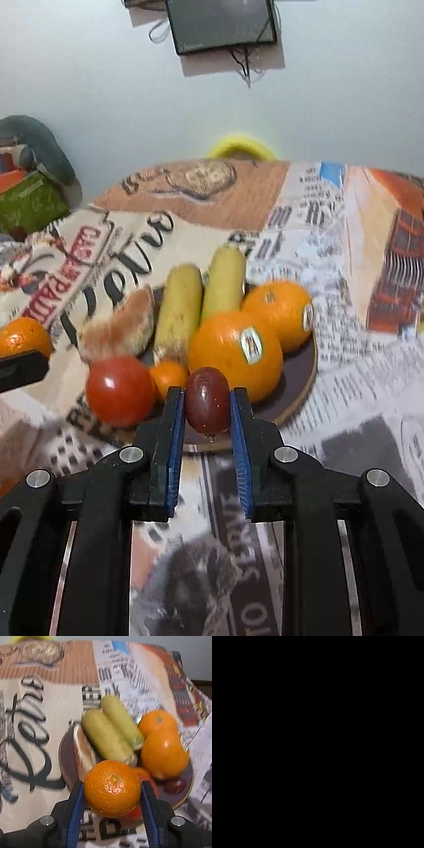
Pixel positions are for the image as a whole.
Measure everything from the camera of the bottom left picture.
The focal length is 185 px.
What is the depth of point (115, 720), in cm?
28.2
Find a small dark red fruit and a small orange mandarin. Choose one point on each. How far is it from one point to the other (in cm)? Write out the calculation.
Small dark red fruit: at (174, 785), depth ≈ 22.5 cm
Small orange mandarin: at (112, 788), depth ≈ 10.3 cm
Offset across the image ≈ 8.6 cm
Depth offset = 22.5 − 10.3 = 12.2 cm
Distance = √(offset across the image² + depth offset²) = √(8.6² + 12.2²) = 14.9 cm
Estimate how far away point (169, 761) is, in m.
0.217
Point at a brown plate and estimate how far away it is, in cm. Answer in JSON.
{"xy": [65, 752], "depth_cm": 24.1}
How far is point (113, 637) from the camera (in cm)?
123.2
